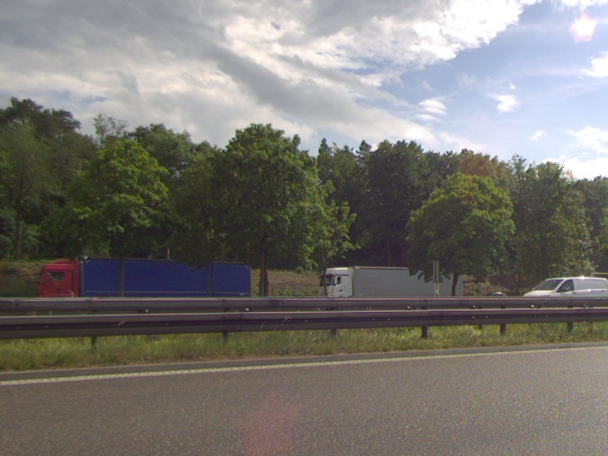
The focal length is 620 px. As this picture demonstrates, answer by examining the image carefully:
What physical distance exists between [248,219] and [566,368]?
107 feet

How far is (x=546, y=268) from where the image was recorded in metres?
51.3

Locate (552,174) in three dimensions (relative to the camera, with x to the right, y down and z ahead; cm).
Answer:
(2177, -460, 5188)

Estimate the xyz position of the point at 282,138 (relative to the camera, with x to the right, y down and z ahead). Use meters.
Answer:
(-1.17, -5.32, 39.60)

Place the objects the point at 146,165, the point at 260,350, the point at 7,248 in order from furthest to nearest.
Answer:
the point at 7,248, the point at 146,165, the point at 260,350

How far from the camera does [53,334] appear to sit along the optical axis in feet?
34.4

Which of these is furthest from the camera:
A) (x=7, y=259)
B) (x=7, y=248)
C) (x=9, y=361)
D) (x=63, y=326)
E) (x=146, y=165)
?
(x=7, y=248)

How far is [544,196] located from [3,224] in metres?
57.2

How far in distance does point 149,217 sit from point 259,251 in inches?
294

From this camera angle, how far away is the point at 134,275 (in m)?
52.6

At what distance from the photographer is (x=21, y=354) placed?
9.16 meters

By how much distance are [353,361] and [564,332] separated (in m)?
6.18

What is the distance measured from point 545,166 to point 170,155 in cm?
3592

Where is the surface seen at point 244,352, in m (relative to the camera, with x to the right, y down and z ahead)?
(-0.92, 1.93, 10.11)

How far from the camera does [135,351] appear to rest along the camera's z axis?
9.70 m

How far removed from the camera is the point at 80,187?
3518 centimetres

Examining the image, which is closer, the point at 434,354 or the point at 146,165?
the point at 434,354

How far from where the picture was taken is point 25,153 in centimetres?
6816

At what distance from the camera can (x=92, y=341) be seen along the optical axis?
32.2 ft

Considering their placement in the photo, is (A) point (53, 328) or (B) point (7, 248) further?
(B) point (7, 248)

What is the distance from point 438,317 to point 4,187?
7657 cm

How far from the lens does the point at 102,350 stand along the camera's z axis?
376 inches

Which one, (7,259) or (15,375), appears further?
(7,259)
